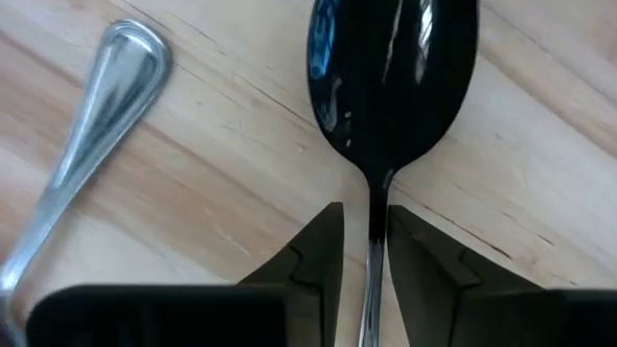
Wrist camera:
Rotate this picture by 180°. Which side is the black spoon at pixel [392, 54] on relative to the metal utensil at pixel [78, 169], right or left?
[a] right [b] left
b
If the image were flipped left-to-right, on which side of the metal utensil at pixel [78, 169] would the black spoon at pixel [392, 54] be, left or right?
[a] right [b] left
b
